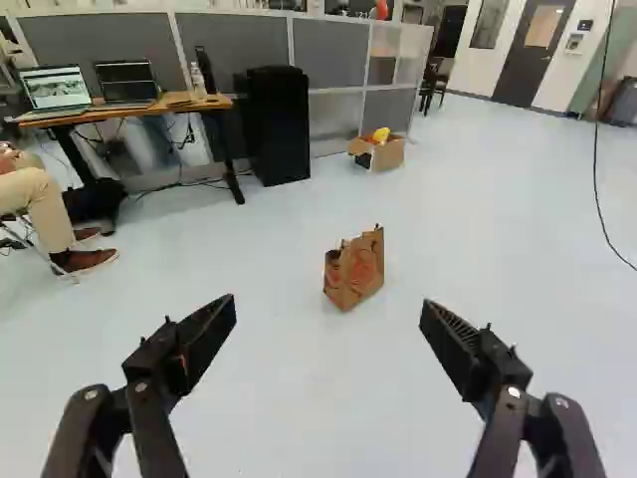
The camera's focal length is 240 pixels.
Find the depth of the bag near (x=353, y=268). (Unit: m) Round it. Use a full sentence.
Answer:
Along the camera's viewing axis, the bag near (x=353, y=268) is 1.1 m out.
Find the depth of the spot at pixel (x=556, y=167). (Unit: m) Round it. Use a full sentence.
Answer:
Along the camera's viewing axis, the spot at pixel (x=556, y=167) is 2.7 m out.
Find the depth of the cardboard box near (x=380, y=150). (Unit: m) Round it. Use a full sentence.
Answer:
Along the camera's viewing axis, the cardboard box near (x=380, y=150) is 2.3 m out.
